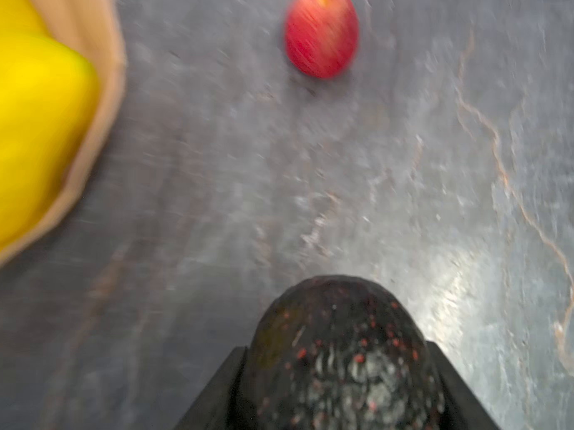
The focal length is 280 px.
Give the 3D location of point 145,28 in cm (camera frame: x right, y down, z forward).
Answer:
(-11.4, -14.4, 24.5)

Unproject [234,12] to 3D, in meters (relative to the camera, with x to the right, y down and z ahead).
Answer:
(-0.044, -0.163, 0.245)

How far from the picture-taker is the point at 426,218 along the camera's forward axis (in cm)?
18.2

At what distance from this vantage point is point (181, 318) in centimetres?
17.8

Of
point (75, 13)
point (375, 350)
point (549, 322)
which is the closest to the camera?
point (375, 350)

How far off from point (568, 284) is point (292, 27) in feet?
0.81

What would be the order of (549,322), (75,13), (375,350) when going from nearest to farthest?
(375,350), (549,322), (75,13)

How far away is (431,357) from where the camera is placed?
76 mm

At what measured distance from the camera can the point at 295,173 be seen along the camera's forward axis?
0.651 ft

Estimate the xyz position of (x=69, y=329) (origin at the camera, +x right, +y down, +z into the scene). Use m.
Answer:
(-0.121, 0.060, 0.182)

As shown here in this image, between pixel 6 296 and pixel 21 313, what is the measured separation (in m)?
0.01

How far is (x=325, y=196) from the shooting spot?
192 mm

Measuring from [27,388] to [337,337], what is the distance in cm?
19.2

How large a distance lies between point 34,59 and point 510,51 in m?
0.32

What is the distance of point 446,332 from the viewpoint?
6.35 inches

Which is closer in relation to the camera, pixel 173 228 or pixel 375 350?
pixel 375 350

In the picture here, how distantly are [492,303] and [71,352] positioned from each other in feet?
0.82

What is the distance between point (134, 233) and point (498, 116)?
0.905ft

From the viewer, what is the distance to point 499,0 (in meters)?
0.23

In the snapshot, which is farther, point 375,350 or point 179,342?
point 179,342

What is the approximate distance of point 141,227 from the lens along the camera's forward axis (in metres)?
0.20

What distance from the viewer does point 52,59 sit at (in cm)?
13.4

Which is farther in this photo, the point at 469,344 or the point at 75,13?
the point at 75,13
